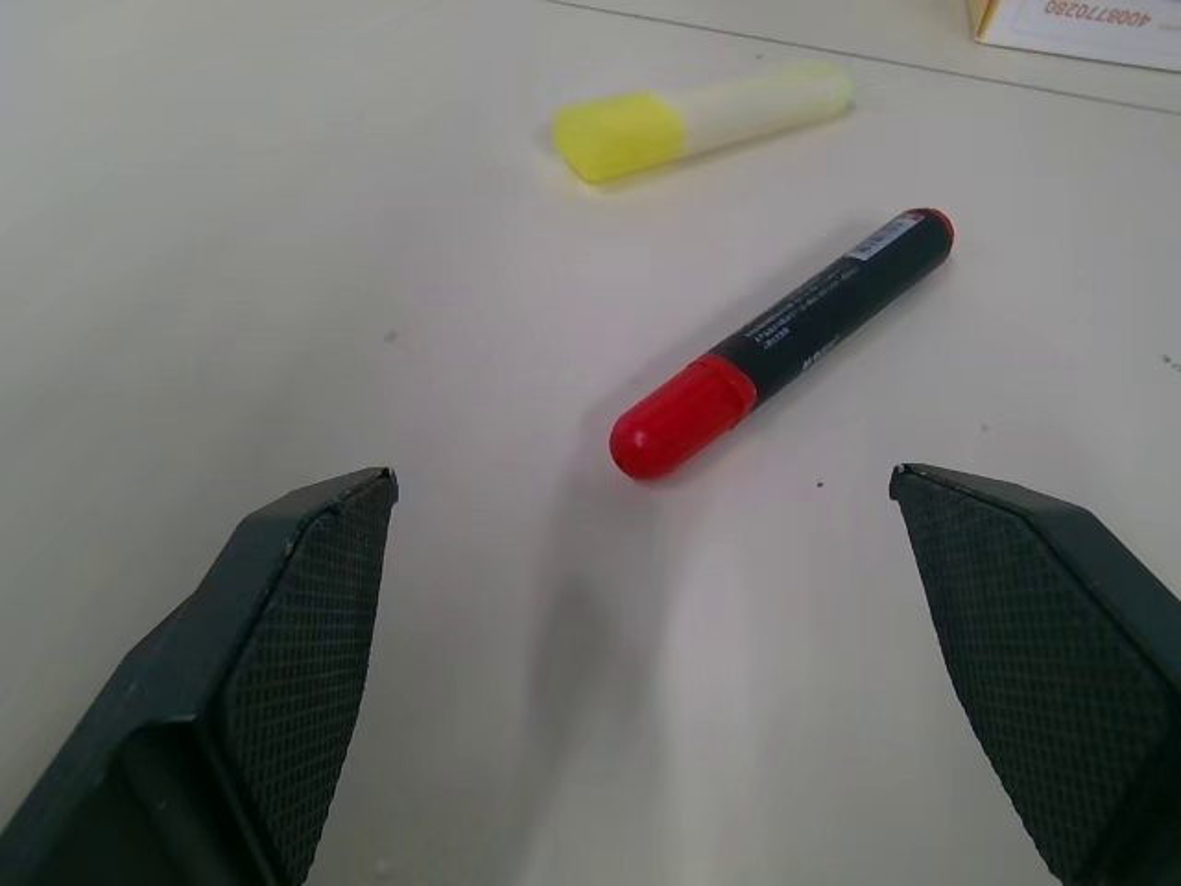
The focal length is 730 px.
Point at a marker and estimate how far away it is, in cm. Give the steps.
Position in the image: (720, 388)
Endpoints: (762, 314), (804, 370)
Size in the image = sqrt((804 - 762)^2 + (370 - 314)^2) = 70 px
Actual size: about 1.6 cm
Distance from the camera = focal length * actual size / size in the image = 730 * 1.6 / 70 = 16.7 cm
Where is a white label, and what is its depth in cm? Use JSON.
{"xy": [908, 220], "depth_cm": 19.4}
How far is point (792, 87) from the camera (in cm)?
24.6
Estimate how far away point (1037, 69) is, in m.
0.299
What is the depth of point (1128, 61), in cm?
29.9
